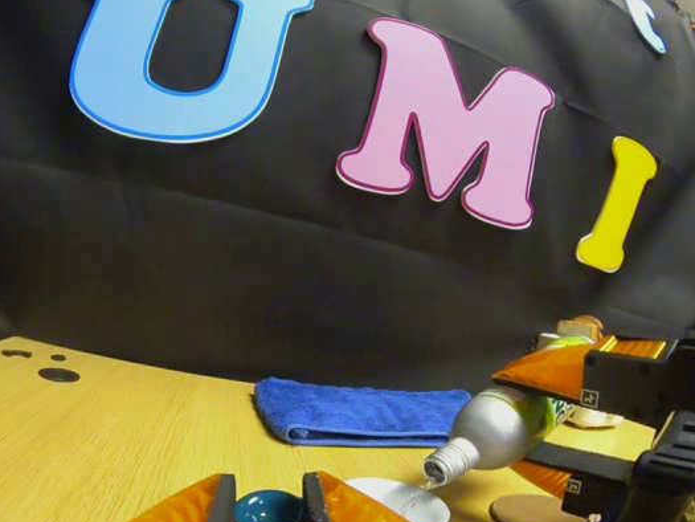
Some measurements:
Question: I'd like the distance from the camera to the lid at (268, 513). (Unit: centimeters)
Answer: Maybe 10.9 centimeters.

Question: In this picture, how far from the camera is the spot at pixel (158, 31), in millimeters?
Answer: 468 millimeters.

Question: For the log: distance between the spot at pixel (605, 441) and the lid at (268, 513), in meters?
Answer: Approximately 0.650 meters.

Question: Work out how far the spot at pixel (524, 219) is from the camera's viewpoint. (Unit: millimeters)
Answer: 692 millimeters.

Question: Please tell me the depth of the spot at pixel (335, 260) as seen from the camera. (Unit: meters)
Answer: 0.604 meters.

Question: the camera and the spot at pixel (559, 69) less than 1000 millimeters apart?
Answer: yes

